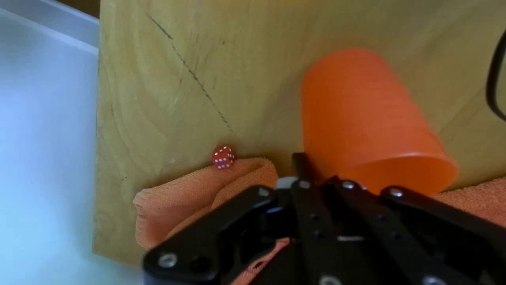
Q1. How wide should I open the fingers to get around the red die @ x=223, y=156, in metres? A rough figure will do.
A1. 0.02 m

Q2. distance camera the orange towel @ x=197, y=206
(A) 0.29 m (B) 0.42 m (C) 0.62 m
A2. A

Q3. Please tell me the depth of the orange cup @ x=363, y=115 as seen from the camera.
(A) 0.21 m (B) 0.15 m
A3. B

Q4. Depth estimate for the red die @ x=223, y=156, please.
(A) 0.43 m (B) 0.15 m (C) 0.25 m
A4. C

